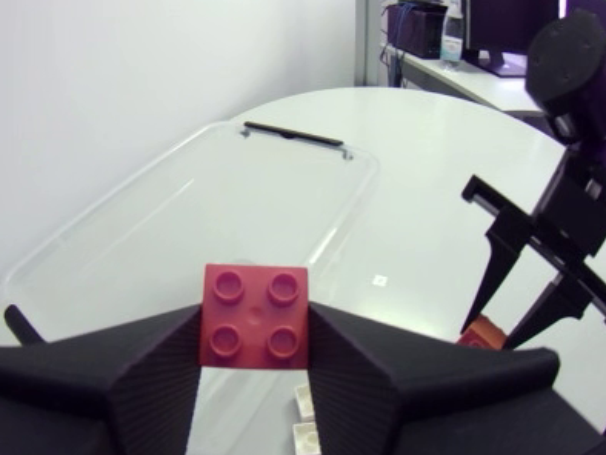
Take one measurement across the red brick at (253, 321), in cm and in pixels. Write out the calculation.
True size ≈ 2.8 cm
Opposite edges: (252, 369), (256, 266)
Size in the image = sqrt((256 - 252)^2 + (369 - 266)^2) = 103 px
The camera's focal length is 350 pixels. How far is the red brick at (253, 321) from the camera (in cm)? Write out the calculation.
Depth = focal length * true size / size in the image = 350 * 2.8 / 103 = 9.5 cm
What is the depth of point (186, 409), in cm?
7.5
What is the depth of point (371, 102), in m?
0.831
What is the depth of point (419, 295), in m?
0.375
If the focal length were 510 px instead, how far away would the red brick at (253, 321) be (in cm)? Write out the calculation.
Depth = focal length * true size / size in the image = 510 * 2.8 / 103 = 13.9 cm
